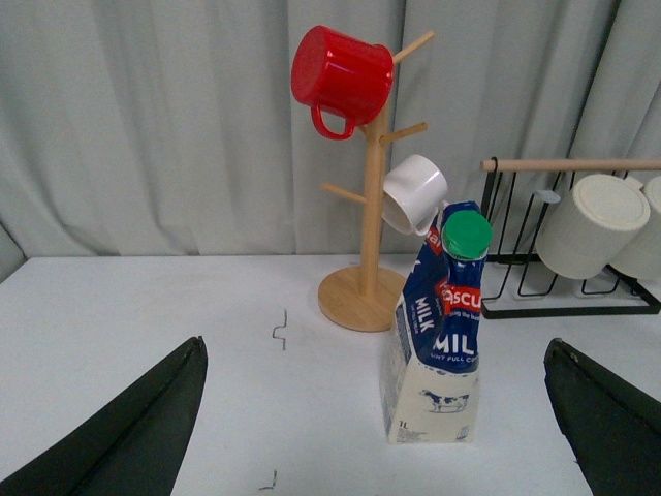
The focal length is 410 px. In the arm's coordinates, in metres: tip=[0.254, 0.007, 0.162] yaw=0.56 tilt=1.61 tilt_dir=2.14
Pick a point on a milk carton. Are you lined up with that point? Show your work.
Milk carton: pixel (436, 342)
Where the gripper would land if lowered straight down: below the image
Gap right in the image ≈ 0.064 m
Gap up in the image ≈ 0.136 m
Image right, in the arm's axes = (cos(yaw), sin(yaw)) = (cos(0.56), sin(0.56)) = (0.847, 0.531)
Image up, in the arm's axes = (-sin(yaw), cos(yaw)) = (-0.531, 0.847)
Move = gap right · image right + gap up · image up = 0.064 · (0.847, 0.531) + 0.136 · (-0.531, 0.847) = (-0.018, 0.149) m
Target = tip + move = (0.254, 0.007) + (-0.018, 0.149) = (0.236, 0.156) m
Distance to move = √((-0.018)² + 0.149²) = 0.150 m
Lined up (within 0.02 m)? 0.150 ≥ 0.02, so no
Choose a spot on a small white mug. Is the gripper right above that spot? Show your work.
Small white mug: pixel (415, 190)
Where the gripper would land if lowered straight down: below the image
Gap right in the image ≈ 0.084 m
Gap up in the image ≈ 0.345 m
Image right, in the arm's axes = (cos(yaw), sin(yaw)) = (cos(0.56), sin(0.56)) = (0.847, 0.531)
Image up, in the arm's axes = (-sin(yaw), cos(yaw)) = (-0.531, 0.847)
Move = gap right · image right + gap up · image up = 0.084 · (0.847, 0.531) + 0.345 · (-0.531, 0.847) = (-0.112, 0.337) m
Target = tip + move = (0.254, 0.007) + (-0.112, 0.337) = (0.142, 0.344) m
Distance to move = √((-0.112)² + 0.337²) = 0.355 m
Lined up (within 0.02 m)? 0.355 ≥ 0.02, so no
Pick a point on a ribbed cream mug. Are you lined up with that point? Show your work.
Ribbed cream mug: pixel (594, 212)
Where the gripper would land if lowered straight down: below the image
Gap right in the image ≈ 0.251 m
Gap up in the image ≈ 0.296 m
Image right, in the arm's axes = (cos(yaw), sin(yaw)) = (cos(0.56), sin(0.56)) = (0.847, 0.531)
Image up, in the arm's axes = (-sin(yaw), cos(yaw)) = (-0.531, 0.847)
Move = gap right · image right + gap up · image up = 0.251 · (0.847, 0.531) + 0.296 · (-0.531, 0.847) = (0.055, 0.384) m
Target = tip + move = (0.254, 0.007) + (0.055, 0.384) = (0.309, 0.391) m
Distance to move = √(0.055² + 0.384²) = 0.388 m
Lined up (within 0.02 m)? 0.388 ≥ 0.02, so no
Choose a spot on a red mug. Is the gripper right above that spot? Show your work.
Red mug: pixel (341, 70)
Where the gripper would land if lowered straight down: below the image
Gap right in the image ≈ -0.001 m
Gap up in the image ≈ 0.284 m
Image right, in the arm's axes = (cos(yaw), sin(yaw)) = (cos(0.56), sin(0.56)) = (0.847, 0.531)
Image up, in the arm's axes = (-sin(yaw), cos(yaw)) = (-0.531, 0.847)
Move = gap right · image right + gap up · image up = -0.001 · (0.847, 0.531) + 0.284 · (-0.531, 0.847) = (-0.152, 0.240) m
Target = tip + move = (0.254, 0.007) + (-0.152, 0.240) = (0.102, 0.247) m
Distance to move = √((-0.152)² + 0.240²) = 0.284 m
Lined up (within 0.02 m)? 0.284 ≥ 0.02, so no
